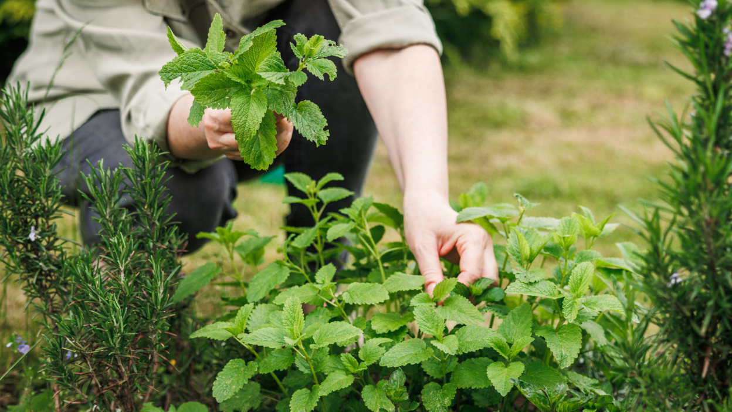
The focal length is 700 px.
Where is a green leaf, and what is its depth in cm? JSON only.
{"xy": [260, 144], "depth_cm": 79.5}
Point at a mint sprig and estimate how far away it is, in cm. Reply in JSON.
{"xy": [253, 85], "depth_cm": 78.3}
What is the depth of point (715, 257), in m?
0.668
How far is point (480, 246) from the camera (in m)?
1.016
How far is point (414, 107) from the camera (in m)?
1.191
